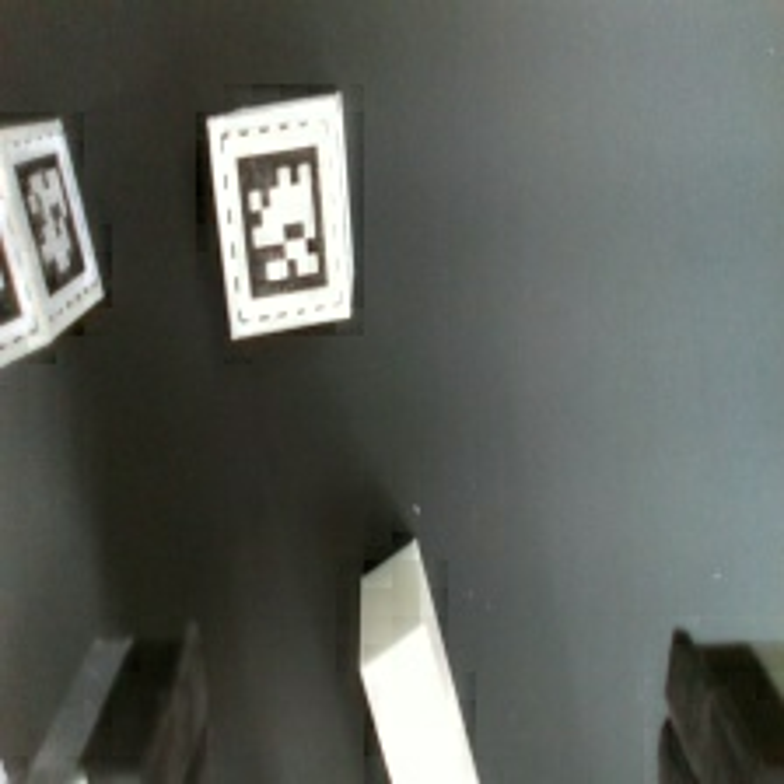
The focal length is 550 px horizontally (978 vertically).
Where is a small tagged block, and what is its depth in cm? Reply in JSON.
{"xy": [278, 169], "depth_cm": 13.5}
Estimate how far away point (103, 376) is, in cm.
17.3
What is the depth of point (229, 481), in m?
0.18
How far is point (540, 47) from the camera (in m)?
0.16
